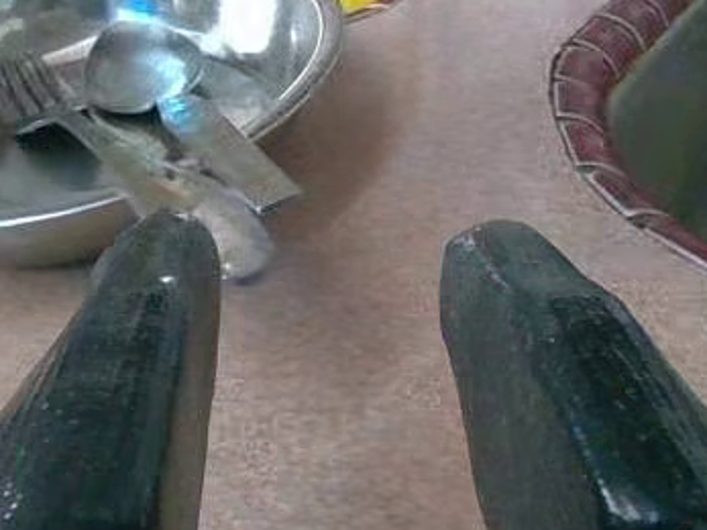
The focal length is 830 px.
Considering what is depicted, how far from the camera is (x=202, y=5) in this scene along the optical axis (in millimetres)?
239

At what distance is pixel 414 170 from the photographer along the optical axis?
19.6 centimetres

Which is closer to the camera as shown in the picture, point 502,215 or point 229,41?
point 502,215

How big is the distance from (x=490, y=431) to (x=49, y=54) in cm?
20.0

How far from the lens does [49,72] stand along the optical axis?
234 mm

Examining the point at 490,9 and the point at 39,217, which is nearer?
the point at 39,217

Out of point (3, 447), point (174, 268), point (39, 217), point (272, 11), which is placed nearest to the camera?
point (3, 447)

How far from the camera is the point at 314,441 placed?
0.453 ft

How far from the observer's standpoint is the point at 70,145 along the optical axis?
217mm

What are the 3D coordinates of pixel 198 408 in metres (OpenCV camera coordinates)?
(-0.015, 0.014, 0.079)

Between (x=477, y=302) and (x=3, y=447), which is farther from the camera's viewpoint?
(x=477, y=302)

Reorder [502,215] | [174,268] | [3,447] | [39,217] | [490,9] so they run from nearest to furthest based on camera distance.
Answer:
[3,447], [174,268], [39,217], [502,215], [490,9]

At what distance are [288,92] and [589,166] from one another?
71 millimetres

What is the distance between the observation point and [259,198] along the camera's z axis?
0.452 ft

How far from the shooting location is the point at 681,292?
0.159 metres

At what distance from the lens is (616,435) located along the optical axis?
65 mm

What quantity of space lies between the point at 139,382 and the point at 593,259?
0.395ft

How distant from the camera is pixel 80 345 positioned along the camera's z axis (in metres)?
0.070

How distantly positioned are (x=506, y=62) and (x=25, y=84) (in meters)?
0.138

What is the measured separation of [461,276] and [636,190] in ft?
0.326

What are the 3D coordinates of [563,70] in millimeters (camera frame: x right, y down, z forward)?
(57, -53, 227)

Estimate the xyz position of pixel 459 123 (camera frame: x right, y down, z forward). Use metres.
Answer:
(0.027, -0.036, 0.210)
